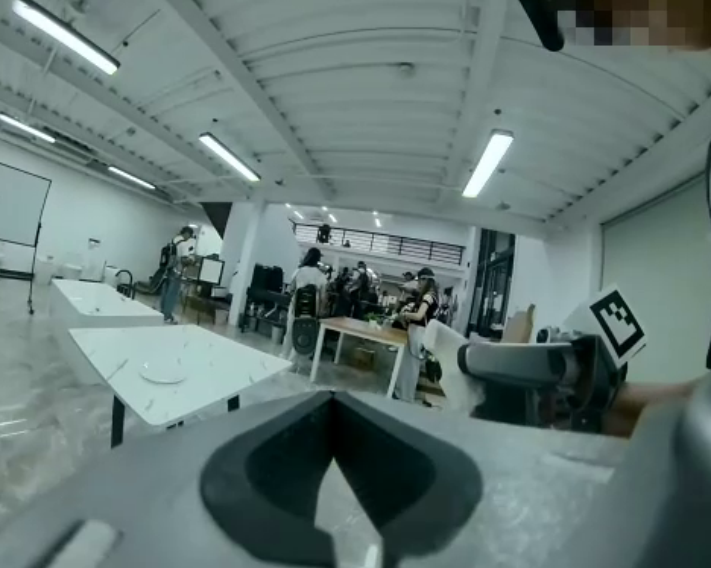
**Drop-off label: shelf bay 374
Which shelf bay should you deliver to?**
Shelf bay 374

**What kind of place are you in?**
I'm in a large indoor workspace with white walls, tables and several people.

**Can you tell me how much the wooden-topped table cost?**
No, I can't tell its price from the photo.

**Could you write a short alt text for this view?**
Gripper's view of a busy, bright workshop

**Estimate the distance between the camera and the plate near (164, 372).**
1.9 feet

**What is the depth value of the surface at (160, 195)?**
13.4 feet

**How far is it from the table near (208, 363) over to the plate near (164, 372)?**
0.6 feet

